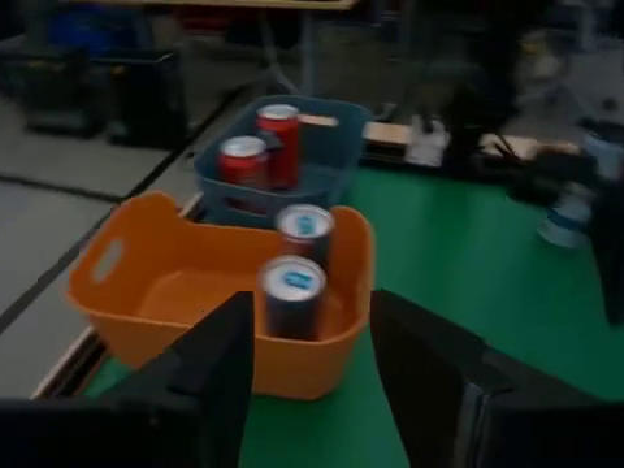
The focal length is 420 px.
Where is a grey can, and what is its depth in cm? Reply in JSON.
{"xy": [294, 280], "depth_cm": 34.8}
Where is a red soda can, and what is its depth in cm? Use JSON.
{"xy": [242, 148], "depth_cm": 53.9}
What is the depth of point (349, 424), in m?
0.385
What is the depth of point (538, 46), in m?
2.716
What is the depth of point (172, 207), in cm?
48.4
